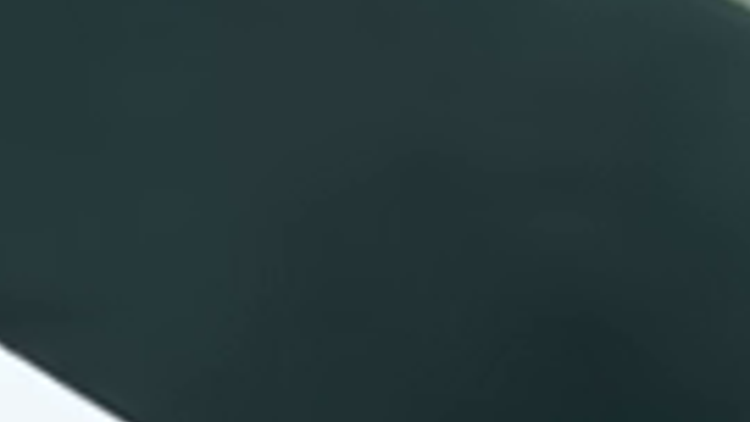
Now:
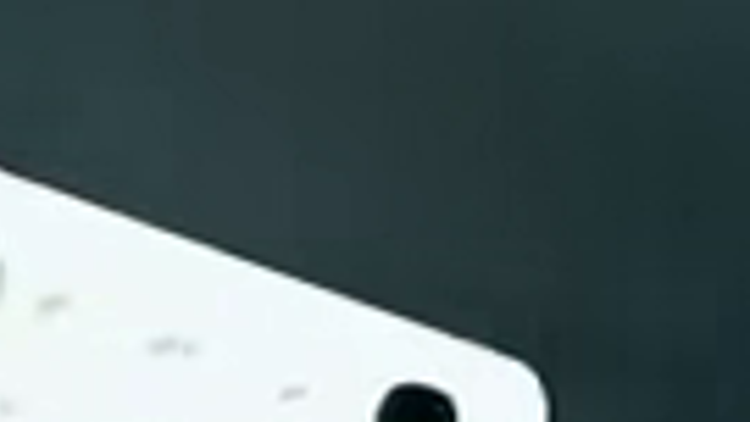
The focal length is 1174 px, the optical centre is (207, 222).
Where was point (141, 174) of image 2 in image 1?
[23, 305]
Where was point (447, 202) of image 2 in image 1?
[320, 387]
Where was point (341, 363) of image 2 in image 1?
out of view
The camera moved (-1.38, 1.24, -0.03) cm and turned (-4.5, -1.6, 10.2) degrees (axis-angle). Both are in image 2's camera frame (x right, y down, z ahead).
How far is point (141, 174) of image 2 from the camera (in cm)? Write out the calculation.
Match in image 1: (23, 305)
Lens distortion: small
With the camera's turn undone = (23, 305) rotated by (4.5, 1.6, -10.2) degrees = (66, 241)
Parallax in x = 66 - 141 = -75 px
Pixels from centre = 66 - 207 = -141 px
Depth = (focal length * move right - pixels from centre * move ahead) / parallax = (1174 * (-1.38) - (-141) * (-0.03)) / (-75) = (-1620.12 - 4.23) / (-75) = -1624.35 / (-75) = 21.7 cm
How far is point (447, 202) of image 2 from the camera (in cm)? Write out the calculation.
Match in image 1: (320, 387)
Lens distortion: small
With the camera's turn undone = (320, 387) rotated by (4.5, 1.6, -10.2) degrees = (371, 269)
Parallax in x = 371 - 447 = -76 px
Pixels from centre = 371 - 207 = 164 px
Depth = (focal length * move right - pixels from centre * move ahead) / parallax = (1174 * (-1.38) - 164 * (-0.03)) / (-76) = (-1620.12 - (-4.92)) / (-76) = -1615.2 / (-76) = 21.3 cm
